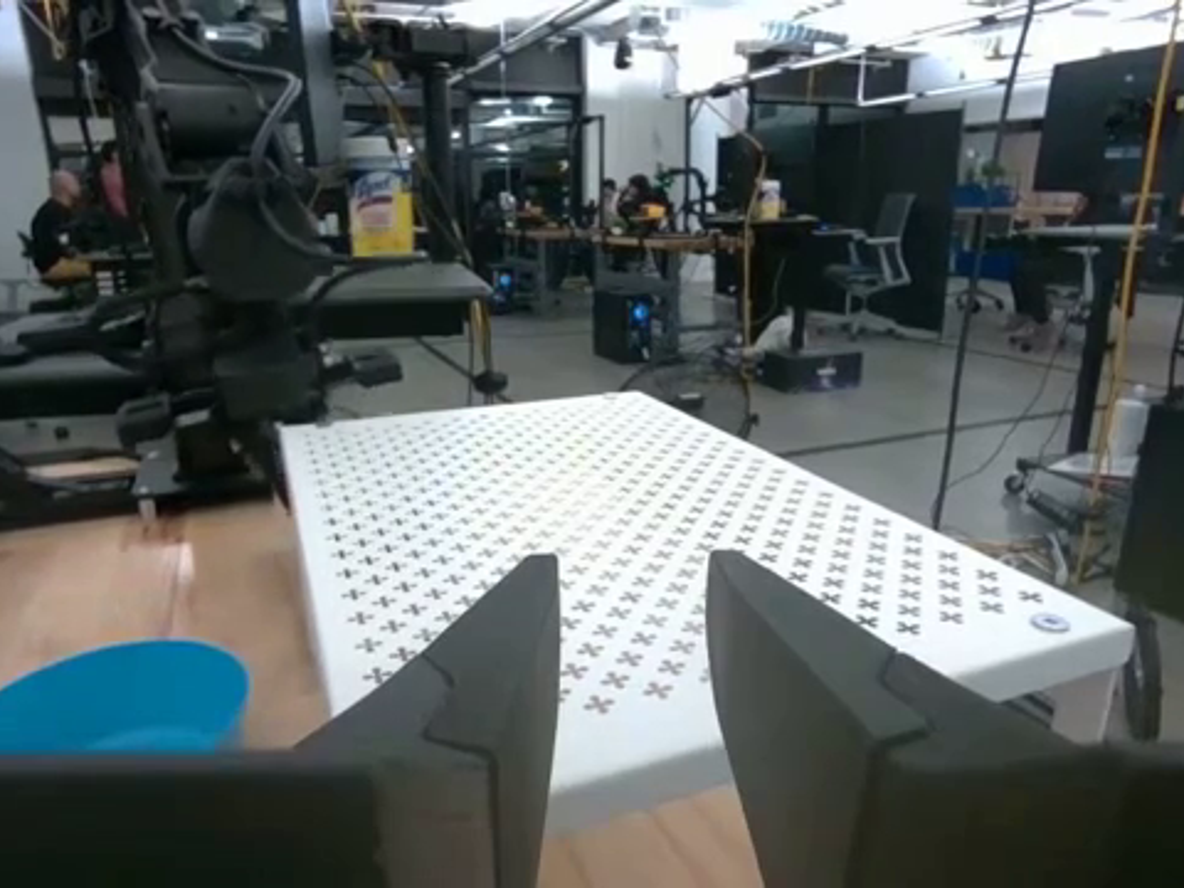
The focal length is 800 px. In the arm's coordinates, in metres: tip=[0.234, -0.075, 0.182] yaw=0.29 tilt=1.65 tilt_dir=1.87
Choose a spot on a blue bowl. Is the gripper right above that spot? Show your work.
Blue bowl: pixel (144, 694)
Where the gripper would land: below the picture
Gap right in the picture ≈ -0.220 m
Gap up in the picture ≈ 0.245 m
Picture right, in the arm's axes = (cos(yaw), sin(yaw)) = (cos(0.29), sin(0.29)) = (0.958, 0.286)
Picture up, in the arm's axes = (-sin(yaw), cos(yaw)) = (-0.286, 0.958)
Move = gap right × picture right + gap up × picture up = -0.220 × (0.958, 0.286) + 0.245 × (-0.286, 0.958) = (-0.281, 0.172) m
Target = tip + move = (0.234, -0.075) + (-0.281, 0.172) = (-0.047, 0.097) m
Length of the move = √((-0.281)² + 0.172²) = 0.329 m
Lined up (within 0.02 m)? 0.329 ≥ 0.02, so no
